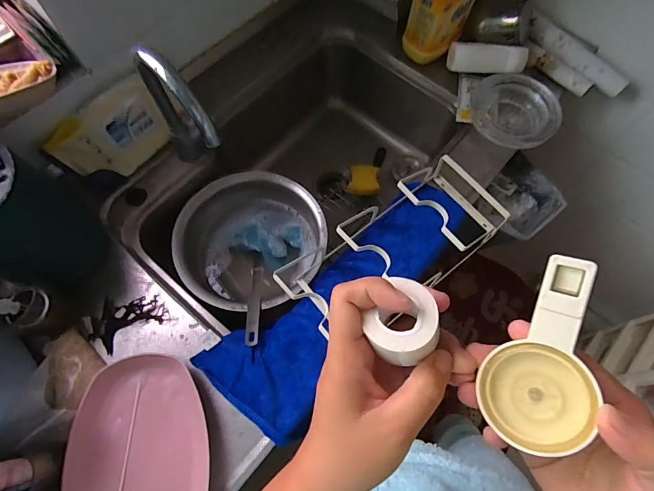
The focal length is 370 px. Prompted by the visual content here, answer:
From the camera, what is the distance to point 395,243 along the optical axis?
0.67 meters

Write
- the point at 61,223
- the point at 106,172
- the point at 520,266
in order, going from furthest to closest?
1. the point at 520,266
2. the point at 106,172
3. the point at 61,223

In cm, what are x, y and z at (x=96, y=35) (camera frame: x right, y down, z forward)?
(-37.1, -33.6, 62.0)

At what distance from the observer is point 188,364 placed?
0.57 m

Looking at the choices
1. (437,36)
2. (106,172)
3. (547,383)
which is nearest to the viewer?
(547,383)

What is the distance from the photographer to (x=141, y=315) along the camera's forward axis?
2.025 ft

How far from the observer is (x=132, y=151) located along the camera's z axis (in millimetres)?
704

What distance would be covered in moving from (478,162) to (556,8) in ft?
1.36

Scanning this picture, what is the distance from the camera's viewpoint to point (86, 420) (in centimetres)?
52.8

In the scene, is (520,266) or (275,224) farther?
(520,266)

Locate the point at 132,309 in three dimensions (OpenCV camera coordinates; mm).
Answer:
(-314, 105, 608)

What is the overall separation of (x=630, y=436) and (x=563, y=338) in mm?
52

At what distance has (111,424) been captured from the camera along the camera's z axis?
540 millimetres

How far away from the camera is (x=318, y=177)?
994mm

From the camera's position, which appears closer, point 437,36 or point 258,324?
point 258,324

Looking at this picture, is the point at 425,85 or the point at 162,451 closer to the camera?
the point at 162,451

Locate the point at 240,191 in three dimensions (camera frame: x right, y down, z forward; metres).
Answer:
(-0.186, -0.115, 0.815)

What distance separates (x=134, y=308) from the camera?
0.61 meters

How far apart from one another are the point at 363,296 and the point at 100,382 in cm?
50.7

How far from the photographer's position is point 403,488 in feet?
1.16

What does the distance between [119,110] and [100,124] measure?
0.04 m

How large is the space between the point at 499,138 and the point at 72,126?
78.5 centimetres

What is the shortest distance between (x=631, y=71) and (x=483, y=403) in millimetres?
933
